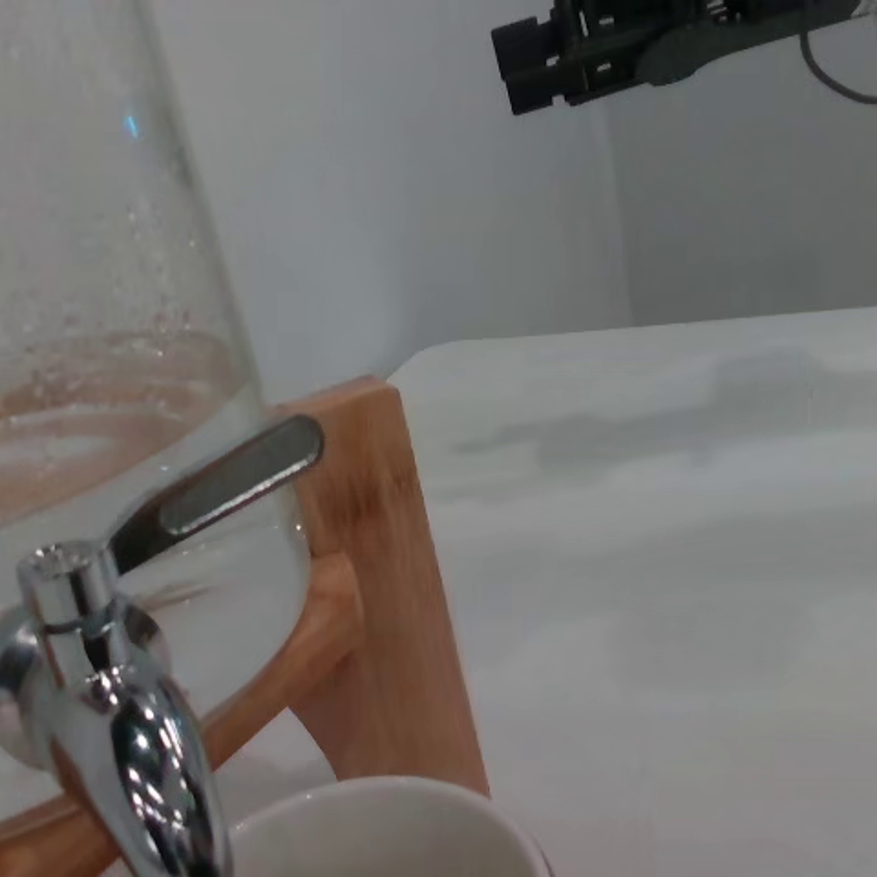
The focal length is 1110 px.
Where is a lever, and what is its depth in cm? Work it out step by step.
Pixel: (214, 488)
Edges: (111, 551), (322, 429)
Size in the image = √((322 - 111)² + (551 - 429)²) = 244 px
Real size ≈ 4.0 cm
Depth = focal length · real size / size in the image = 1110 · 4.0 / 244 = 18.2 cm
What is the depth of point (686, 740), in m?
0.349
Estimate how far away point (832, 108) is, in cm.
108.2
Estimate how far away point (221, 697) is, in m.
0.231
